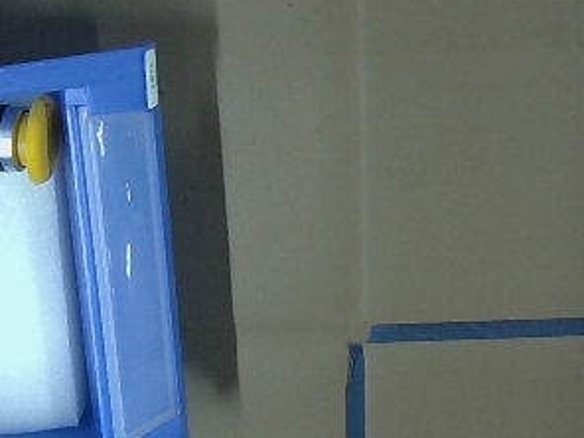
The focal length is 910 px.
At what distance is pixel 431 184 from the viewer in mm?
453

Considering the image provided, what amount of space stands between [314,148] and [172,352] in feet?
0.384

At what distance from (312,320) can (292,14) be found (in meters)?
0.158

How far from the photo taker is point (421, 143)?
0.446m

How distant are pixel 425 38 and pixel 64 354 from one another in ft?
0.760

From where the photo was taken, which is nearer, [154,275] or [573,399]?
[154,275]

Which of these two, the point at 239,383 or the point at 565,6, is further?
the point at 239,383

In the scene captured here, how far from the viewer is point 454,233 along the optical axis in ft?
1.512

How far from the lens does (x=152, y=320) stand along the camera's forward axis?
0.424 m

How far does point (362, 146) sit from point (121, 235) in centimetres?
12.4

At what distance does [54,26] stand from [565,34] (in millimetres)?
244

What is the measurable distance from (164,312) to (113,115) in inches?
3.80

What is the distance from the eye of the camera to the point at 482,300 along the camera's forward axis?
0.472 metres

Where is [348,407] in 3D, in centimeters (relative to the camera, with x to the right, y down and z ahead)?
(3.0, 9.9, 49.4)

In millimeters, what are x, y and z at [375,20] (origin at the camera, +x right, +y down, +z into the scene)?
(40, -95, 428)

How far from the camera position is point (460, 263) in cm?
46.6

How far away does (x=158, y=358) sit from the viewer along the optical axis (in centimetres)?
43.1

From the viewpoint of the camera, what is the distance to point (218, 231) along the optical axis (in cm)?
46.5

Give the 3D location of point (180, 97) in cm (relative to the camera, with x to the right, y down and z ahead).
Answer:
(-5.4, -5.9, 44.3)

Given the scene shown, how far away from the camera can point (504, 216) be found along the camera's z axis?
45.7 centimetres
